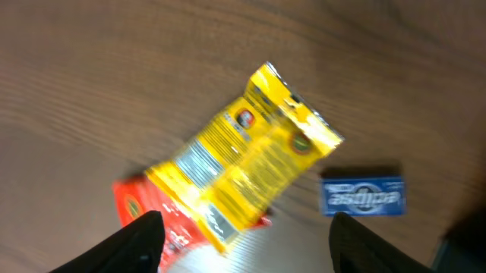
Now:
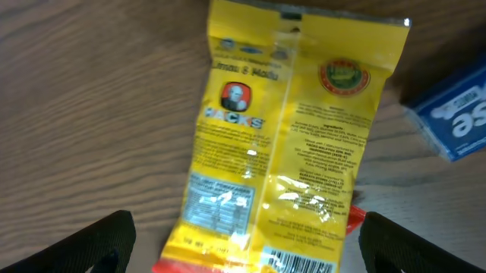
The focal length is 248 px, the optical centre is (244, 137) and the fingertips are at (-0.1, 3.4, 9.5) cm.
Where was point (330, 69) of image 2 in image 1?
[296, 135]
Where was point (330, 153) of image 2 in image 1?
[271, 174]
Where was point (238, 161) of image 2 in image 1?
[225, 150]
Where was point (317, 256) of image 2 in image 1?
[234, 224]
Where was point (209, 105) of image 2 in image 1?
[228, 112]
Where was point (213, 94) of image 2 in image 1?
[234, 109]
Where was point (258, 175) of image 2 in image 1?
[231, 164]
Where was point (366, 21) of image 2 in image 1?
[325, 125]
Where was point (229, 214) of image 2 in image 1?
[202, 174]
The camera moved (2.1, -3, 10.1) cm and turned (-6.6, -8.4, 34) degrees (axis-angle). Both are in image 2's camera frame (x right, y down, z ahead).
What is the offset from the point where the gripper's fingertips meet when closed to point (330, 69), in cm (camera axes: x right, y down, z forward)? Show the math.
Same point in image 1: (296, 135)
Lens distortion: small
Without the rotation = (296, 135) rotated by (6.6, 8.4, -34) degrees = (315, 66)
Shift in x = 315 - 330 = -15 px
Pixels from centre = 315 - 244 = 71 px
Depth = (focal length × move right - pixels from centre × move ahead) / shift = (248 × 2.1 - 71 × 10.1) / (-15) = (520.8 - 717.1) / (-15) = -196.3 / (-15) = 13.1 cm
Right of the camera = (x - centre x) × depth / focal length = (330 - 244) × 13.1 / 248 = 4.5 cm
Down from the camera = (y - centre y) × depth / focal length = (69 - 137) × 13.1 / 248 = -3.6 cm
From the fingertips = (right, down, depth) - fingertips = (4.5, -3.6, 13.1) - (-0.1, 3.4, 9.5) = (4.6, -7.0, 3.6) cm
Would the fingertips close on that exact spot? no
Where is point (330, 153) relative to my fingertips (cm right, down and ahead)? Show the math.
Same point in image 1: (271, 174)
Lens distortion: small
Without the rotation = (271, 174) rotated by (6.6, 8.4, -34) degrees = (315, 115)
Shift in y = 115 - 153 = -38 px
Pixels from centre = 115 - 137 = -22 px
Depth = (focal length × move down - pixels from centre × move ahead) / shift = (248 × (-3) - (-22) × 10.1) / (-38) = (-744 - (-222.2)) / (-38) = -521.8 / (-38) = 13.7 cm
Right of the camera = (x - centre x) × depth / focal length = (330 - 244) × 13.7 / 248 = 4.8 cm
Down from the camera = (y - centre y) × depth / focal length = (153 - 137) × 13.7 / 248 = 0.9 cm
From the fingertips = (right, down, depth) - fingertips = (4.8, 0.9, 13.7) - (-0.1, 3.4, 9.5) = (4.9, -2.5, 4.2) cm
Would the fingertips close on that exact spot? no
